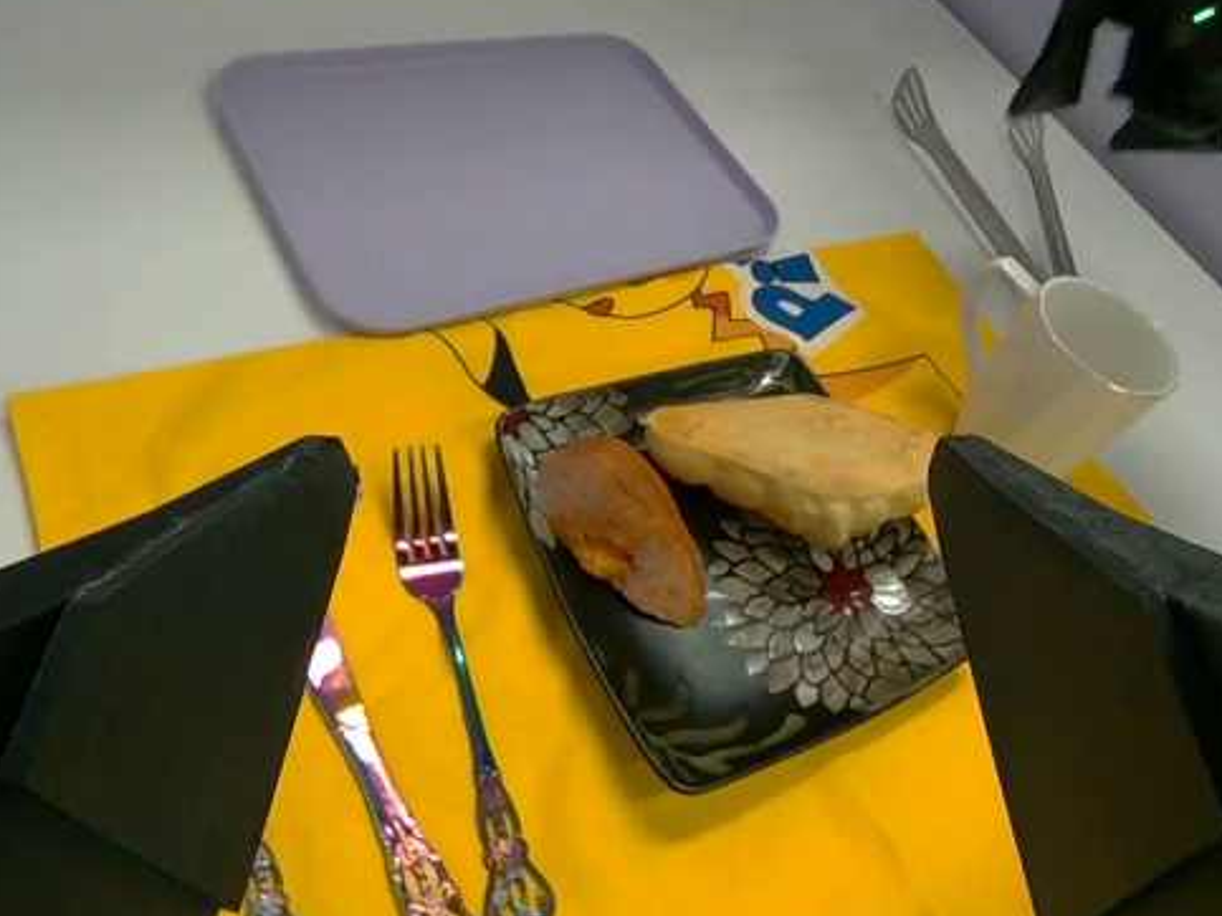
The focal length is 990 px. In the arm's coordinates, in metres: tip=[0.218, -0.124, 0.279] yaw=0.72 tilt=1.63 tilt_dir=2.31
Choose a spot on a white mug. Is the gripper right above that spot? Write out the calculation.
White mug: pixel (1086, 388)
Going straight down, the gripper lands at: (403, 905)
Gap right in the image ≈ 0.284 m
Gap up in the image ≈ 0.230 m
Image right, in the arm's axes = (cos(yaw), sin(yaw)) = (cos(0.72), sin(0.72)) = (0.752, 0.659)
Image up, in the arm's axes = (-sin(yaw), cos(yaw)) = (-0.659, 0.752)
Move = gap right × image right + gap up × image up = 0.284 × (0.752, 0.659) + 0.230 × (-0.659, 0.752) = (0.062, 0.360) m
New position = tip + move = (0.218, -0.124) + (0.062, 0.360) = (0.280, 0.236) m
Length of the move = √(0.062² + 0.360²) = 0.365 m
Lined up (within 0.02 m)? 0.365 ≥ 0.02, so no
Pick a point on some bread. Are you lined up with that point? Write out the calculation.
Bread: pixel (828, 469)
Going straight down, the gripper lands at: (403, 905)
Gap right in the image ≈ 0.156 m
Gap up in the image ≈ 0.181 m
Image right, in the arm's axes = (cos(yaw), sin(yaw)) = (cos(0.72), sin(0.72)) = (0.752, 0.659)
Image up, in the arm's axes = (-sin(yaw), cos(yaw)) = (-0.659, 0.752)
Move = gap right × image right + gap up × image up = 0.156 × (0.752, 0.659) + 0.181 × (-0.659, 0.752) = (-0.002, 0.239) m
New position = tip + move = (0.218, -0.124) + (-0.002, 0.239) = (0.216, 0.115) m
Length of the move = √((-0.002)² + 0.239²) = 0.239 m
Lined up (within 0.02 m)? 0.239 ≥ 0.02, so no
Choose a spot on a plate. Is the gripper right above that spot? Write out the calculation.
Plate: pixel (810, 641)
Going straight down, the gripper lands at: (403, 905)
Gap right in the image ≈ 0.164 m
Gap up in the image ≈ 0.121 m
Image right, in the arm's axes = (cos(yaw), sin(yaw)) = (cos(0.72), sin(0.72)) = (0.752, 0.659)
Image up, in the arm's axes = (-sin(yaw), cos(yaw)) = (-0.659, 0.752)
Move = gap right × image right + gap up × image up = 0.164 × (0.752, 0.659) + 0.121 × (-0.659, 0.752) = (0.044, 0.199) m
New position = tip + move = (0.218, -0.124) + (0.044, 0.199) = (0.262, 0.075) m
Length of the move = √(0.044² + 0.199²) = 0.204 m
Lined up (within 0.02 m)? 0.204 ≥ 0.02, so no
